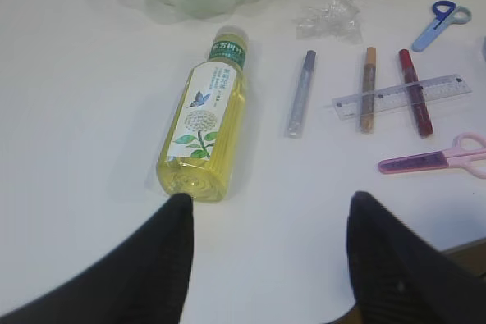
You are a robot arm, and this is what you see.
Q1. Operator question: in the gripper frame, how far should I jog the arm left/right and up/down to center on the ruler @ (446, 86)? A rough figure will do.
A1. right 21cm, down 7cm

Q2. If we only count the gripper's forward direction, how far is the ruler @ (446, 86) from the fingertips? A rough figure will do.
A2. 35cm

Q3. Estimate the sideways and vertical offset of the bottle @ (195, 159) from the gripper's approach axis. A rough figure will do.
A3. left 6cm, down 9cm

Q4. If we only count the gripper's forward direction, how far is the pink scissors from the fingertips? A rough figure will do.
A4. 27cm

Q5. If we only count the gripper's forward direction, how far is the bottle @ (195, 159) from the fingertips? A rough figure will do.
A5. 20cm

